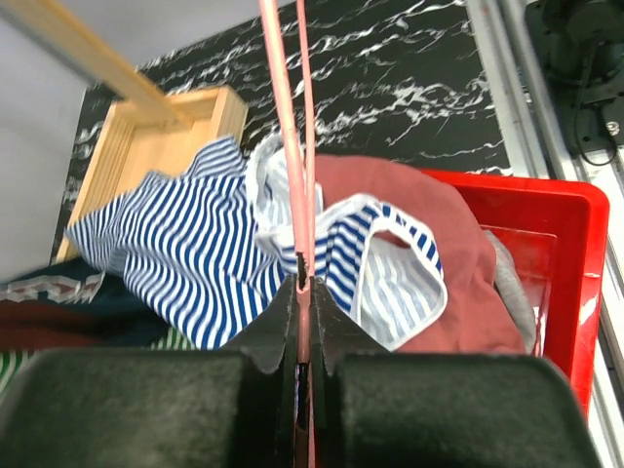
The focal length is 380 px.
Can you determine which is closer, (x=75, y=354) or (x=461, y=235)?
(x=75, y=354)

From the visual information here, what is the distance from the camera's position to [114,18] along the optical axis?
0.651 meters

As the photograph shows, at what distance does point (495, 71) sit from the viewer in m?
0.441

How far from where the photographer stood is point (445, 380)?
34 mm

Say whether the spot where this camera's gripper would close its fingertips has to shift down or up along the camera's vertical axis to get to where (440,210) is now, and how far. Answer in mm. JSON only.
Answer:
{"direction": "up", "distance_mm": 43}

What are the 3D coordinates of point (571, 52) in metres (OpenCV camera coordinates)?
(0.247, -0.178, 0.360)

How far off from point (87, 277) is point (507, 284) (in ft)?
1.600

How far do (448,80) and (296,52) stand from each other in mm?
234

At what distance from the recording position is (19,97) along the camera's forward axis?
0.635 m

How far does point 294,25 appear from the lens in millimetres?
586

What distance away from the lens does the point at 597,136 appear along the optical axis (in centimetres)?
36.7

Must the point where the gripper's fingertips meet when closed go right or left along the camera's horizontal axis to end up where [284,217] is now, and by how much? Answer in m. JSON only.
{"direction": "left", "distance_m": 0.024}

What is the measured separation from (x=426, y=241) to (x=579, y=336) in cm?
12.8

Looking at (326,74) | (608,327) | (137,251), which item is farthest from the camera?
(326,74)

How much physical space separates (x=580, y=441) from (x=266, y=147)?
0.370 metres

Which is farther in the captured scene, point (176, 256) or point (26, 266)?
point (26, 266)

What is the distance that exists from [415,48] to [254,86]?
0.239m

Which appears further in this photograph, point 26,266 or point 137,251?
point 26,266

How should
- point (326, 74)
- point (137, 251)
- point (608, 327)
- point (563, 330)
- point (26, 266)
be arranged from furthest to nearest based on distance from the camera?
1. point (26, 266)
2. point (326, 74)
3. point (137, 251)
4. point (608, 327)
5. point (563, 330)

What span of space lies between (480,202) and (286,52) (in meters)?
0.391

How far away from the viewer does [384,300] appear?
0.259m

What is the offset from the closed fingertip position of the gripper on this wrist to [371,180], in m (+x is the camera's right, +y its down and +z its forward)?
(0.053, -0.069, 0.186)

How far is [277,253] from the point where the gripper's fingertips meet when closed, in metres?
0.112

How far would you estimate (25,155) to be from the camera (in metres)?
0.628

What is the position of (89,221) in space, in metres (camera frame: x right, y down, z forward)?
(-0.280, -0.020, 0.471)

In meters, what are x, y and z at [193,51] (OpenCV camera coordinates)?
(-0.211, -0.328, 0.664)

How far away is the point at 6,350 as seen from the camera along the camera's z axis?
0.251m
